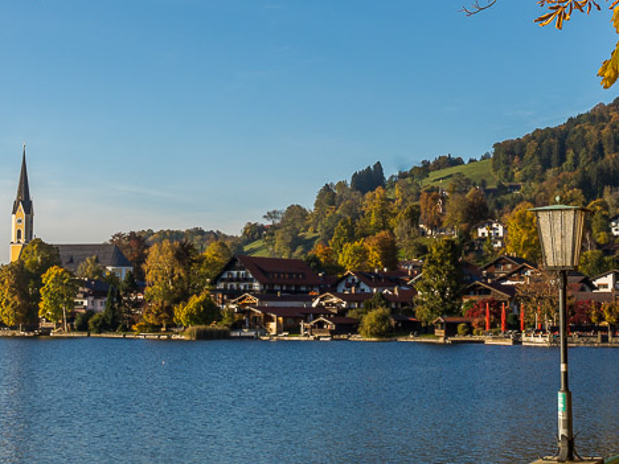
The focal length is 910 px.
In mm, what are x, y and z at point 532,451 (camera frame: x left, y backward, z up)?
(-6432, -26440, -6288)

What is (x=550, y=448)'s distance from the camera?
26.8 metres

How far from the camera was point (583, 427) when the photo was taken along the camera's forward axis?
30.9 metres

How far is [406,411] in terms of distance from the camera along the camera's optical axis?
38.4 m

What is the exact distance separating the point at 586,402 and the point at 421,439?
11.5 meters

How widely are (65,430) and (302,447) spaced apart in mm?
10570

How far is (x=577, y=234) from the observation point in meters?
10.9

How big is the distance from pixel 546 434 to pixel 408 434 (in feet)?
15.7

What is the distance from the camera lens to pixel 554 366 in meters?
63.7

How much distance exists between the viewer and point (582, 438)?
2844cm

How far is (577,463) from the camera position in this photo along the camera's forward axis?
9.81 meters

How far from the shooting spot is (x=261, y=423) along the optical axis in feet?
118

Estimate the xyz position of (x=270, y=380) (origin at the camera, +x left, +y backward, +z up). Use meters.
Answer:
(2.30, -56.18, -8.90)

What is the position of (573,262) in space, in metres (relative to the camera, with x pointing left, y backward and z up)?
(-3.26, -11.15, -0.37)

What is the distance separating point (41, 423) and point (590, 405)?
22232mm

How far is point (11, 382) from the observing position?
189ft
